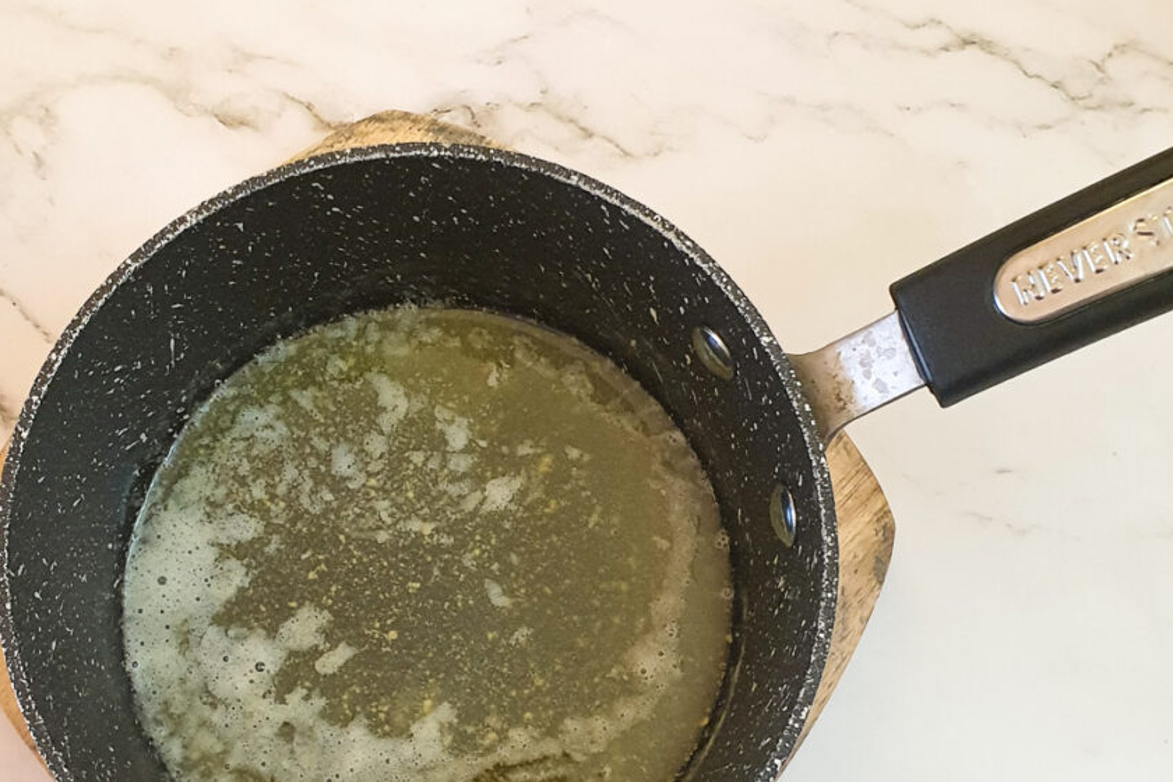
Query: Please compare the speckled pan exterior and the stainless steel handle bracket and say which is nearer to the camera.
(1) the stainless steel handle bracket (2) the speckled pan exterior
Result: 1
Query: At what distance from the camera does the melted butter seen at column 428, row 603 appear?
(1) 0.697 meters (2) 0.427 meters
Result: 2
